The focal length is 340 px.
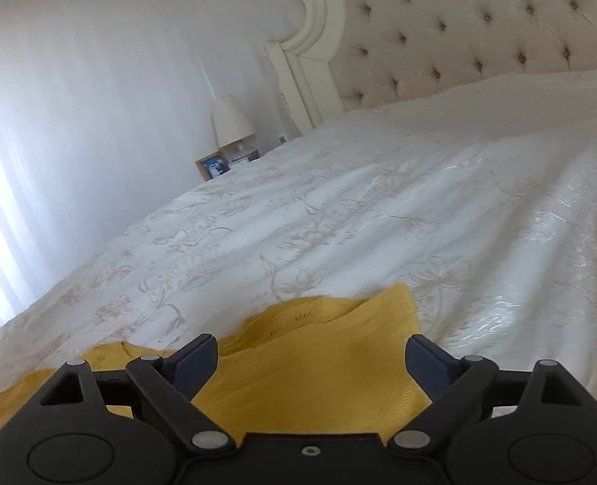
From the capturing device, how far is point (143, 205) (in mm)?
1541

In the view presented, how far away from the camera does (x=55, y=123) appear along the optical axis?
47.33 inches

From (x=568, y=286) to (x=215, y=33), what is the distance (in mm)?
1921

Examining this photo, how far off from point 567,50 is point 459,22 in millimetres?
362

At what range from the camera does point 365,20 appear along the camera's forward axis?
104.3cm

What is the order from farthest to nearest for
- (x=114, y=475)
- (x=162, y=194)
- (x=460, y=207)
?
1. (x=162, y=194)
2. (x=460, y=207)
3. (x=114, y=475)

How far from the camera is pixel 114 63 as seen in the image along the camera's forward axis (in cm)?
138.0

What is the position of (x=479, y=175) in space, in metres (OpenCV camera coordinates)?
(0.221, -0.086, 0.374)

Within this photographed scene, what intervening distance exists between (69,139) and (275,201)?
1.286 m

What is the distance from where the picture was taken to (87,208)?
4.393 ft

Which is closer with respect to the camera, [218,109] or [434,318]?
[434,318]

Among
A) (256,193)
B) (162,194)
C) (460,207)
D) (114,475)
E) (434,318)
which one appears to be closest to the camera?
(114,475)

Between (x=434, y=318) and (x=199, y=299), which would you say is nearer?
(x=434, y=318)

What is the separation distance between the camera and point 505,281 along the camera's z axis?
227 mm

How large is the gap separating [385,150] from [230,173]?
495mm

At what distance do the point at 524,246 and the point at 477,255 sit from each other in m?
0.044

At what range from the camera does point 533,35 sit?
0.709 metres

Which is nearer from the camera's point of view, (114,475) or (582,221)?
(114,475)

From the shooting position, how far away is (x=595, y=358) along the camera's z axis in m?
0.133

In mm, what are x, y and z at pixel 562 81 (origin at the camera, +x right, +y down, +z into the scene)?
(585, -375, 534)

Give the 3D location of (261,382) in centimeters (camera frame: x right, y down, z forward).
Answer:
(-2.7, 9.7, 22.3)

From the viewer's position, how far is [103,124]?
1.378 m

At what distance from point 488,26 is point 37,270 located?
1921 millimetres
